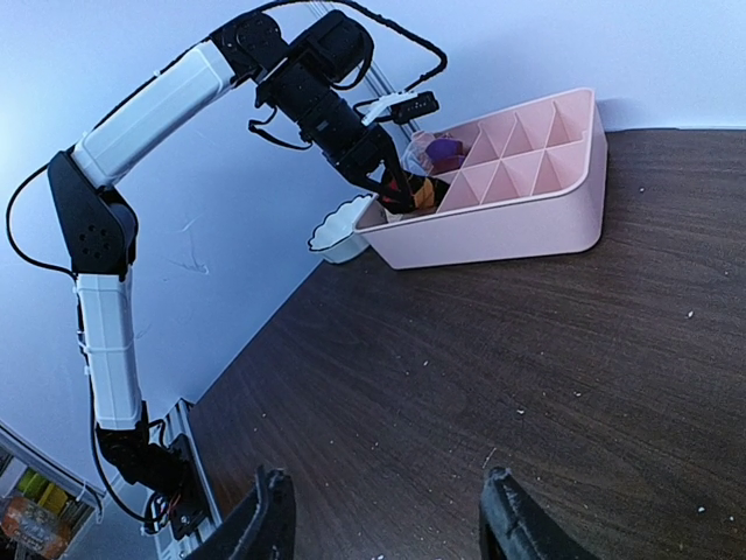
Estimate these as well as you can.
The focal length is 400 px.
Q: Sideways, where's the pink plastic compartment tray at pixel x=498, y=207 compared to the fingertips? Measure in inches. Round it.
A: right by 4
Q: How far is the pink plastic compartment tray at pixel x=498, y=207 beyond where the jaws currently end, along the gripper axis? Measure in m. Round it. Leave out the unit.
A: 0.30
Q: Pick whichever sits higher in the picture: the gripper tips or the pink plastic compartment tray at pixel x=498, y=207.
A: the pink plastic compartment tray at pixel x=498, y=207
